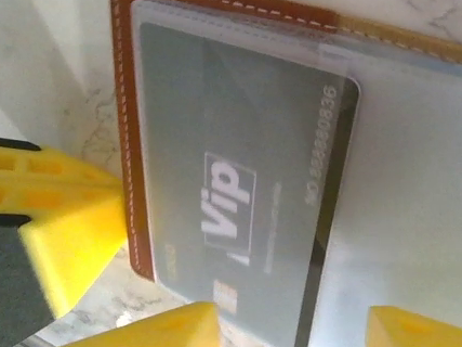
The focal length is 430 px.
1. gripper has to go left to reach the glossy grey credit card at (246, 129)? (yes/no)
yes
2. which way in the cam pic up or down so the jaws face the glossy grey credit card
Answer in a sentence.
It's up.
